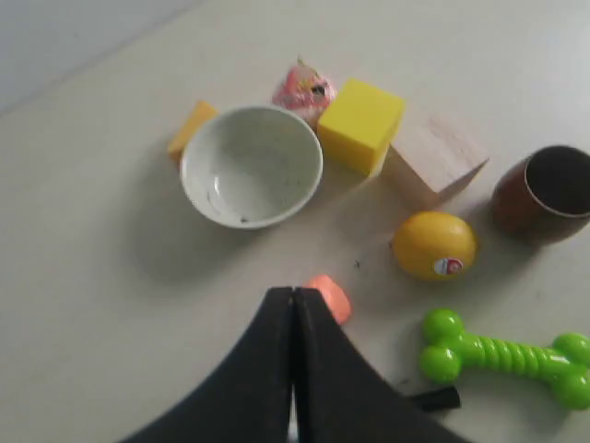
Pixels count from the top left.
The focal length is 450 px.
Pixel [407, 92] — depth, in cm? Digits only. 49.1
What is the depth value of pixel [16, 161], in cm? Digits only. 48.7
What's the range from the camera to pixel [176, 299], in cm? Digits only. 41.4
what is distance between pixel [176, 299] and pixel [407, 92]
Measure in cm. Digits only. 31.8
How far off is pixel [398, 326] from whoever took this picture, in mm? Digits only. 392
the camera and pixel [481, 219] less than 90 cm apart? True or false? True
